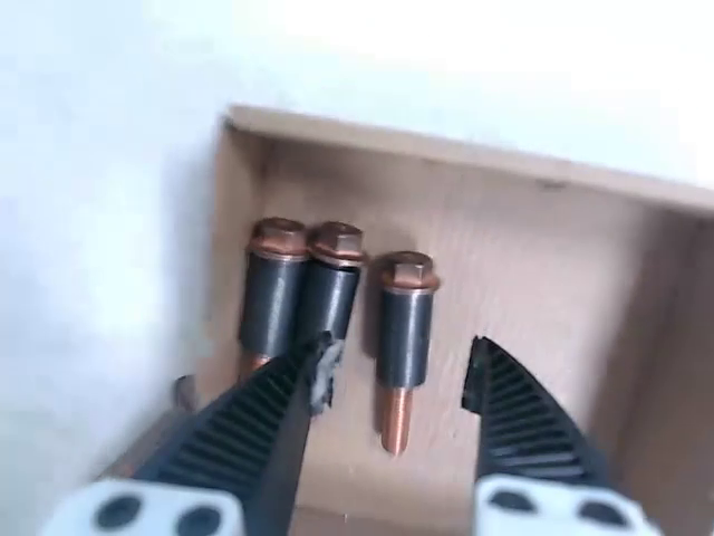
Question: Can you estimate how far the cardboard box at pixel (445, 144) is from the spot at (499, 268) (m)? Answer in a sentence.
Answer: The Euclidean distance from the spot at (499, 268) to the cardboard box at pixel (445, 144) measures 0.071 m.

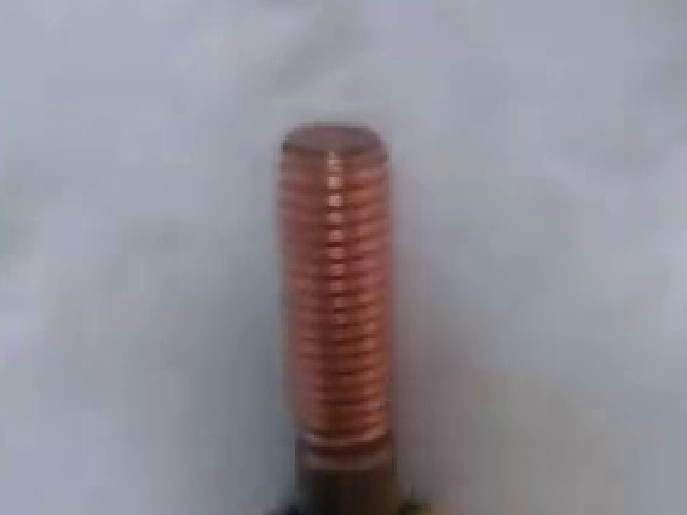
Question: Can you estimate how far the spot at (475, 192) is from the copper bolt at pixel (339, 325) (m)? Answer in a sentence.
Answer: The Euclidean distance from the copper bolt at pixel (339, 325) to the spot at (475, 192) measures 0.022 m.

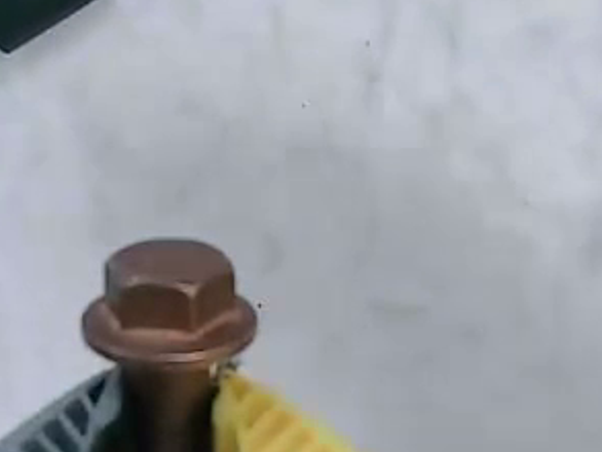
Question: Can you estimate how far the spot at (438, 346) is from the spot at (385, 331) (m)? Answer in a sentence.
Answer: The Euclidean distance from the spot at (385, 331) to the spot at (438, 346) measures 0.015 m.

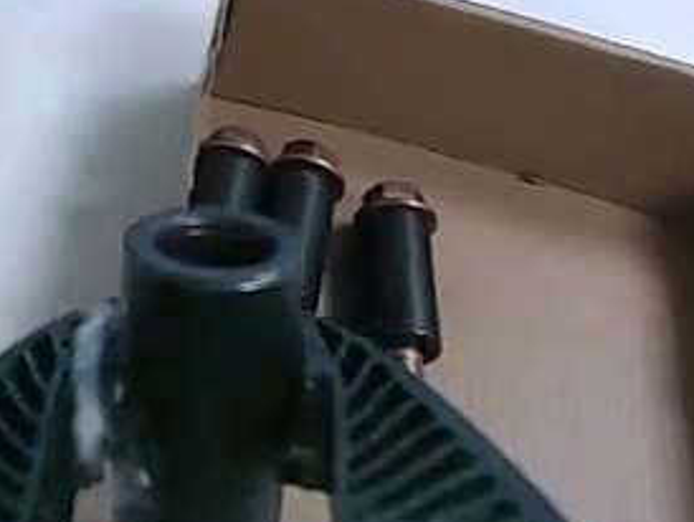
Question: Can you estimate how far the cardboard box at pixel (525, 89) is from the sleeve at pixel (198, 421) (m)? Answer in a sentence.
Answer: The Euclidean distance from the sleeve at pixel (198, 421) to the cardboard box at pixel (525, 89) measures 0.202 m.

